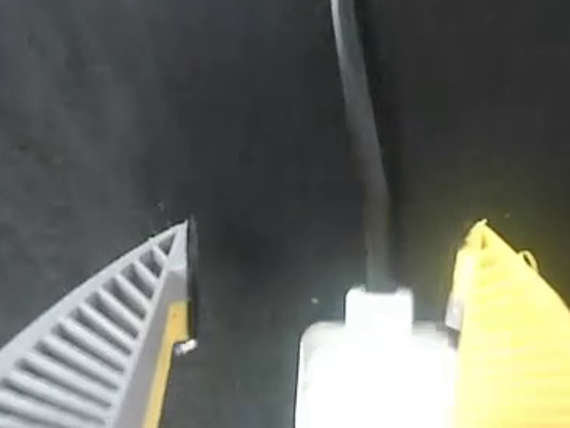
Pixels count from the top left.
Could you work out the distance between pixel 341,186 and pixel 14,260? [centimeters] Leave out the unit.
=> 6.2
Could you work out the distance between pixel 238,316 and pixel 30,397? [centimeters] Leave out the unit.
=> 5.3
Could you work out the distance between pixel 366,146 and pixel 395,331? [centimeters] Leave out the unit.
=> 3.6
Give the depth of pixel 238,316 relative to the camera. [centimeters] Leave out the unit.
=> 13.6
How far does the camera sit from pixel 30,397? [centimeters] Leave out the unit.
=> 8.8
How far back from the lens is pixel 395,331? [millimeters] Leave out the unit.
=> 113
